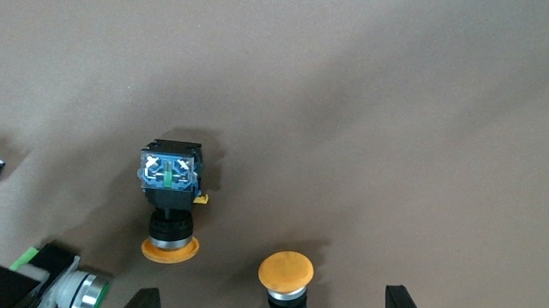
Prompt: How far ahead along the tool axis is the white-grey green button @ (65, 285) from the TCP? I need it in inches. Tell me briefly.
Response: 3.7 inches forward.

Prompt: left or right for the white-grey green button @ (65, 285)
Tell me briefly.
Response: My answer: left.

